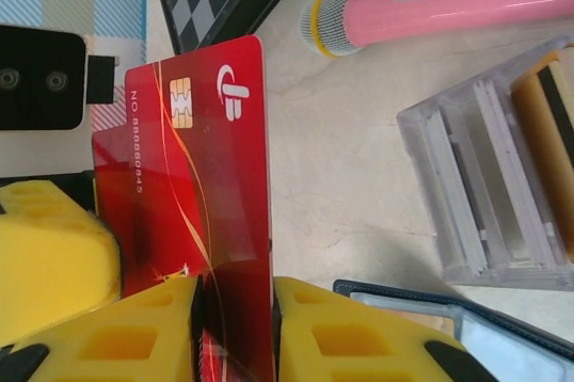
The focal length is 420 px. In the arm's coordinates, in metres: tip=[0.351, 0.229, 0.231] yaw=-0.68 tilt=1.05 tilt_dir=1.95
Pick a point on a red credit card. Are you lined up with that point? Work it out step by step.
Red credit card: at (201, 181)
Spot straight below the gripper: (234, 298)
Gap right in the picture ≈ -0.004 m
Gap up in the picture ≈ 0.026 m
Picture right, in the arm's axes = (cos(yaw), sin(yaw)) = (cos(-0.68), sin(-0.68)) = (0.778, -0.629)
Picture up, in the arm's axes = (-sin(yaw), cos(yaw)) = (0.629, 0.778)
Move = gap right * picture right + gap up * picture up = -0.004 * (0.778, -0.629) + 0.026 * (0.629, 0.778) = (0.013, 0.023) m
New position = tip + move = (0.351, 0.229) + (0.013, 0.023) = (0.364, 0.252) m
Length of the move = sqrt(0.013^2 + 0.023^2) = 0.026 m
Lined up (within 0.02 m)? 0.026 >= 0.02, so no
